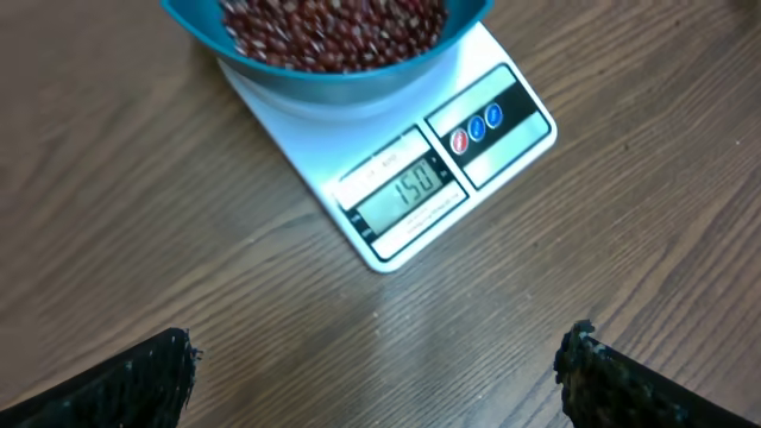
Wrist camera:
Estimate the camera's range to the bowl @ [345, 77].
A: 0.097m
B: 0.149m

B: 0.149m

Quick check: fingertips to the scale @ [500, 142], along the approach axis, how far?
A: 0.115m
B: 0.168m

B: 0.168m

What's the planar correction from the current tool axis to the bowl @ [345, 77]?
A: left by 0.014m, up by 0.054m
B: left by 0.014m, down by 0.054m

A: left by 0.014m, up by 0.054m

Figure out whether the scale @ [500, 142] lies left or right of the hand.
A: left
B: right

B: right

